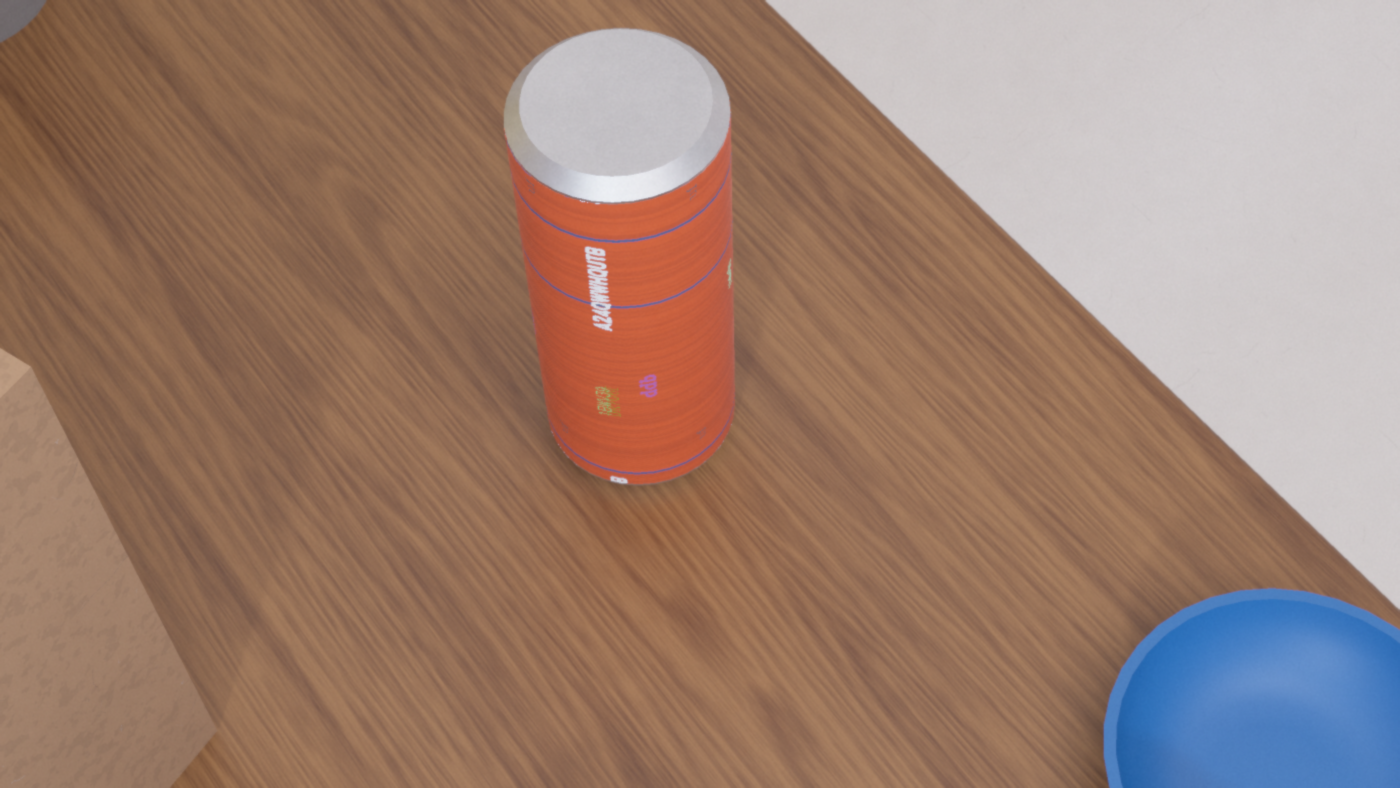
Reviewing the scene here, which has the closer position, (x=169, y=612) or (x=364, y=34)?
(x=169, y=612)

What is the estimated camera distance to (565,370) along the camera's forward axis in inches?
21.66

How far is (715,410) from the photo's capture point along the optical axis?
57.5cm

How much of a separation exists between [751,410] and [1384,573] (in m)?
1.096

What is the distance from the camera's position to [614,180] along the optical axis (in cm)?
48.1

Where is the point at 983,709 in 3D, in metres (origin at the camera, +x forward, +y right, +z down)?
(0.552, 0.074, 0.082)

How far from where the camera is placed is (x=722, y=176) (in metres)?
0.500

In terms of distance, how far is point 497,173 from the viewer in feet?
2.146

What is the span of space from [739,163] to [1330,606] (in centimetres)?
22.5

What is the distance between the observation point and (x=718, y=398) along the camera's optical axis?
572mm

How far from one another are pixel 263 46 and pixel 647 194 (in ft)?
0.819

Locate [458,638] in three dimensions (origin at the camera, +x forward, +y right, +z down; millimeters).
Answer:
(567, -64, 65)

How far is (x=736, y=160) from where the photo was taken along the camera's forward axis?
0.655 metres

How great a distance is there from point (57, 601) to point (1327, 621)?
0.311m

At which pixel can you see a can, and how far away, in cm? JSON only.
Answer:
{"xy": [628, 249], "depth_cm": 49.7}

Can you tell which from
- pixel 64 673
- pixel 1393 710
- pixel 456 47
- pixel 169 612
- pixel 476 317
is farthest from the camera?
pixel 456 47

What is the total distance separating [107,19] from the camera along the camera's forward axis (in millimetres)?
693

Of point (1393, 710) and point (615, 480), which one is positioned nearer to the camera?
point (1393, 710)
